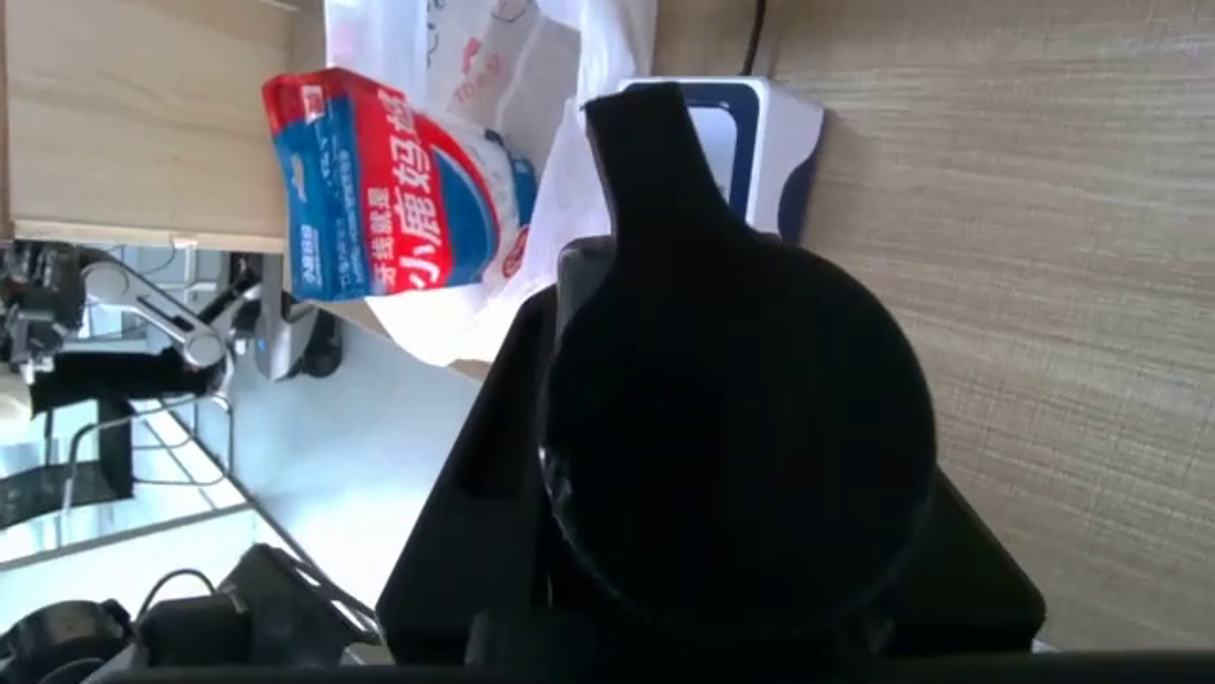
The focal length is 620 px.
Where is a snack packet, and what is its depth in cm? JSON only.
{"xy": [405, 206], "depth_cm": 40.8}
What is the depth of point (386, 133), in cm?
40.4
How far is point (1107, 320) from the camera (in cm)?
25.6
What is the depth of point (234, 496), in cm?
289.3
